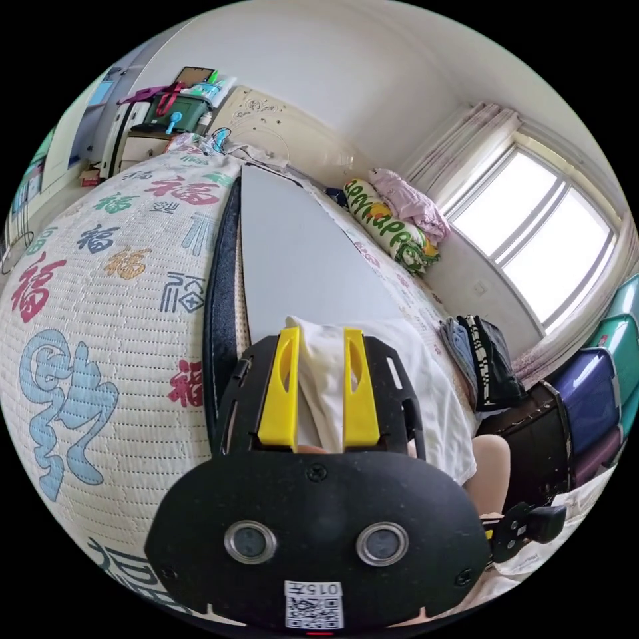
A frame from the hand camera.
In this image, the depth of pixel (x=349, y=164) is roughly 175.0cm.
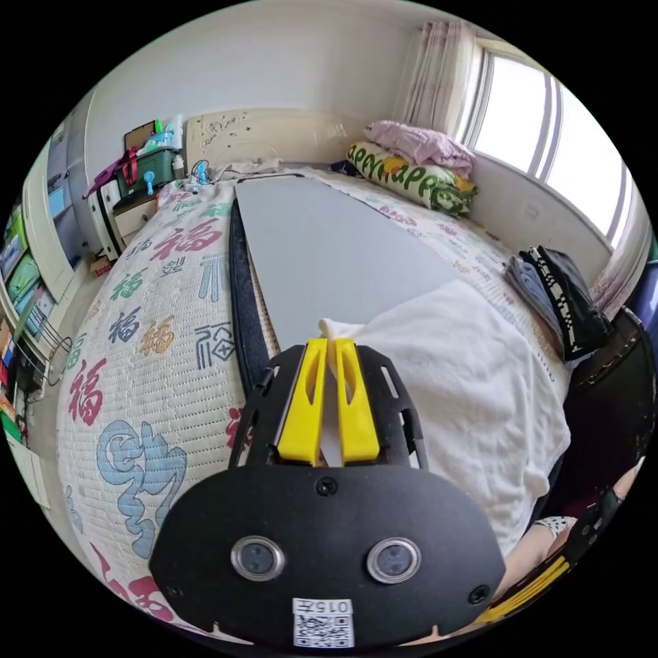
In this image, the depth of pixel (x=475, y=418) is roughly 18.2cm.
